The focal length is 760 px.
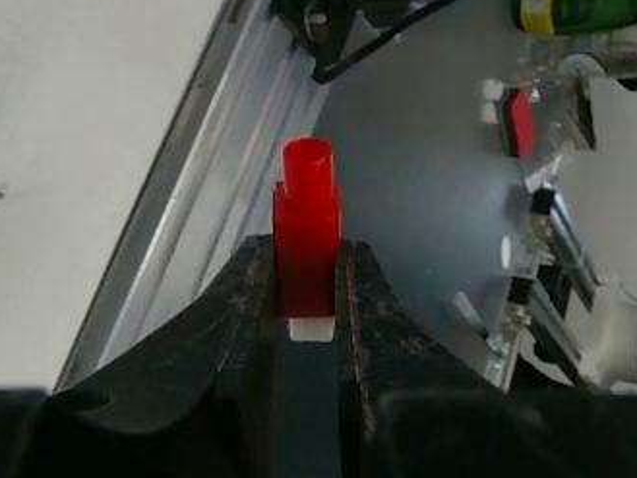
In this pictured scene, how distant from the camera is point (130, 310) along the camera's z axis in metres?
0.387

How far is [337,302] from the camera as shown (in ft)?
0.345

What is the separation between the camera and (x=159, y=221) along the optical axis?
15.54 inches

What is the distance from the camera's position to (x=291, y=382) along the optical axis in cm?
50.7

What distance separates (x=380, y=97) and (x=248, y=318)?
481 millimetres

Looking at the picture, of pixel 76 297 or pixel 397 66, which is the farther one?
pixel 397 66

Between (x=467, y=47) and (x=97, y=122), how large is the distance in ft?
1.398

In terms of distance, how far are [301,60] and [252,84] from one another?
1.97 inches

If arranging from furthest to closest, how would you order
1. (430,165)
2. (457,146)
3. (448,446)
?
(457,146)
(430,165)
(448,446)

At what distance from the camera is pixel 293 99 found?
0.470 meters

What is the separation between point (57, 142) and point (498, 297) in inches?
23.39

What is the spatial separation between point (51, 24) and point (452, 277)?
48.5cm

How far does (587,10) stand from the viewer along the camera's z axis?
2.317 ft

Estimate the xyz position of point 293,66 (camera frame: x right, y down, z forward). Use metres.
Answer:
(-0.016, -0.108, 0.466)

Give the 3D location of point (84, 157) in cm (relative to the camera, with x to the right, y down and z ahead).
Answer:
(-10.7, -3.8, 34.8)

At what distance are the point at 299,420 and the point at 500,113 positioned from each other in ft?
2.437

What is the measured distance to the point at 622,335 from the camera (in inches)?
41.68

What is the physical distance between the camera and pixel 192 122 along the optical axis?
404 millimetres

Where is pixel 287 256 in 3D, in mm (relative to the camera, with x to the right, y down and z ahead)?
(-5, 3, 135)

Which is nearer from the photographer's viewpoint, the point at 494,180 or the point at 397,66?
the point at 397,66

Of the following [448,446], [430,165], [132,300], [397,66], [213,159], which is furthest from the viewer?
[430,165]

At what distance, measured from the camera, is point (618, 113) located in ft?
8.248

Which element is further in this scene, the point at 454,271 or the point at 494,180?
the point at 494,180
